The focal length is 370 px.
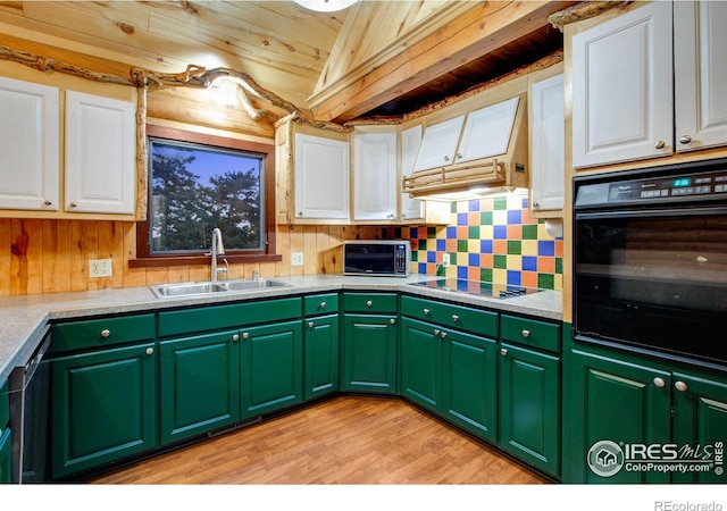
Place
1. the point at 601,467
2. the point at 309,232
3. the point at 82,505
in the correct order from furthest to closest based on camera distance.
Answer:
the point at 309,232
the point at 601,467
the point at 82,505

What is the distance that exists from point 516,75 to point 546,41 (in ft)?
0.72

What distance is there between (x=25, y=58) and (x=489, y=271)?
3012mm

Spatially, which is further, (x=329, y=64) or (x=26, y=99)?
(x=329, y=64)

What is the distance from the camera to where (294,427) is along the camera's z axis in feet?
7.76

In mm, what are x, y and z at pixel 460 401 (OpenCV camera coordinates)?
(593, 891, 2236)

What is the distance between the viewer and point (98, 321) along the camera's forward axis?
182cm

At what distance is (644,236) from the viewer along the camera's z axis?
1466 mm

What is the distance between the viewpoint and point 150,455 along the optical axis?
2.04m

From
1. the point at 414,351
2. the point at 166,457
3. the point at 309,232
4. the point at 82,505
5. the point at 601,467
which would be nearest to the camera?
the point at 82,505

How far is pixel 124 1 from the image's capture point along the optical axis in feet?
7.10

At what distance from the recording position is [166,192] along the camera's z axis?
262 centimetres

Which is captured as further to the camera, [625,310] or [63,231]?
[63,231]

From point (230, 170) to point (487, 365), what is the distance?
234 cm

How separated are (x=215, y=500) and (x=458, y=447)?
1.41m

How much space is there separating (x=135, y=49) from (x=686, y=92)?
9.52ft

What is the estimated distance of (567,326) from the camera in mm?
1715

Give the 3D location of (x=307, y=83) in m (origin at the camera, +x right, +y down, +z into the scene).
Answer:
(-0.47, -1.43, 3.05)

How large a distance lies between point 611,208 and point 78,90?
273cm

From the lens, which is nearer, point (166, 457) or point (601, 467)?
point (601, 467)

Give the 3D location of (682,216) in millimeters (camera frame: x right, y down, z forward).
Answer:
(1172, -144, 1347)

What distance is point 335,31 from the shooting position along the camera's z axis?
9.21ft

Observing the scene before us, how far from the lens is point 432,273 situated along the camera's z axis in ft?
10.4
